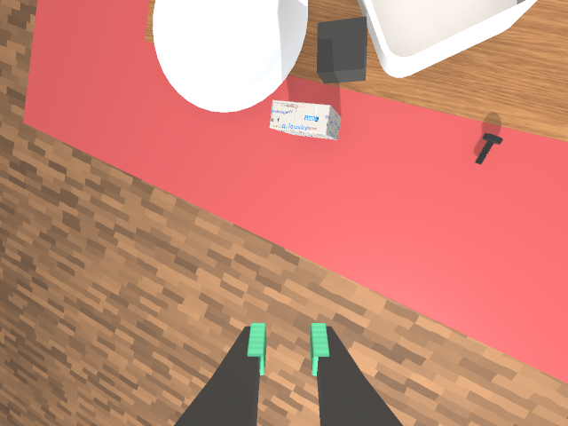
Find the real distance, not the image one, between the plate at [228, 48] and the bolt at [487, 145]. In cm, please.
34.9
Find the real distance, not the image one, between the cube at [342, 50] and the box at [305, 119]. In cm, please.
9.5
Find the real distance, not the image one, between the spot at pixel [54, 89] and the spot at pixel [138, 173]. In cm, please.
21.6
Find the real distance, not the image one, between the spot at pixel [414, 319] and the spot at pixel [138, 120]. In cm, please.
107.7
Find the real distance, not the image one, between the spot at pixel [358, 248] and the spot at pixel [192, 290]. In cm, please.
112.1
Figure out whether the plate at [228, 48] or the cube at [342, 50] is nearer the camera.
cube
